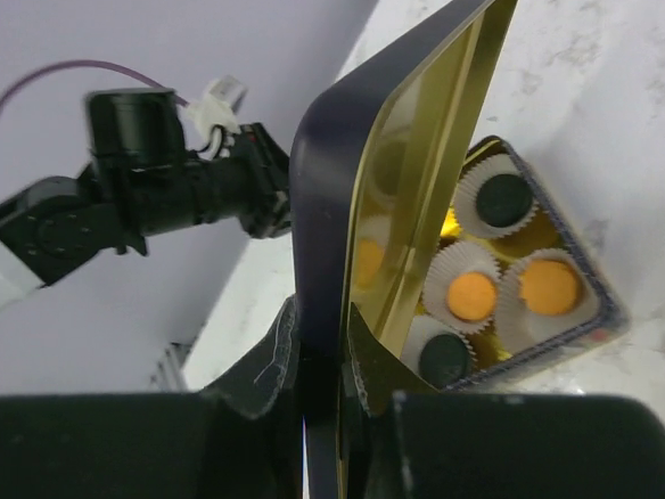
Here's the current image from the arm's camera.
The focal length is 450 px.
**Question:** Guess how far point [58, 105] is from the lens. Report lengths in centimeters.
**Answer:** 54.5

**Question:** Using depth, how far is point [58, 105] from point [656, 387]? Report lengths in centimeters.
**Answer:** 66.2

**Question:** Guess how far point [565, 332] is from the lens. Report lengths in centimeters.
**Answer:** 28.2

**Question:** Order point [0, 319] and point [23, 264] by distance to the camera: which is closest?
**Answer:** point [23, 264]

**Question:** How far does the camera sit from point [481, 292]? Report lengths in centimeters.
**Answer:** 36.9

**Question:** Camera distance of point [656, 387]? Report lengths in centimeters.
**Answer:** 27.9

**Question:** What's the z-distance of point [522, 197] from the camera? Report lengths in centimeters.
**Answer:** 36.2

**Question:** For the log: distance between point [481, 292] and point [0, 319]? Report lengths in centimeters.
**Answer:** 65.7

